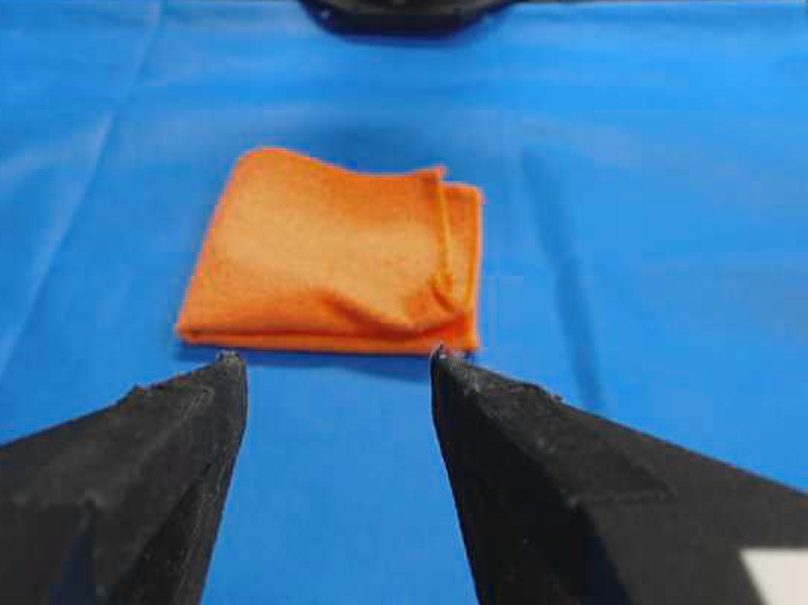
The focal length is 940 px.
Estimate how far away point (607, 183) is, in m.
0.572
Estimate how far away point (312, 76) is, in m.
0.682
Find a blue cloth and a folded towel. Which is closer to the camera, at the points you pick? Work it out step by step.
Blue cloth: at (630, 214), depth ≈ 54.9 cm
Folded towel: at (331, 257), depth ≈ 49.1 cm
Comparison: 49.1 < 54.9
Answer: folded towel
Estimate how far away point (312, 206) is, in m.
0.528
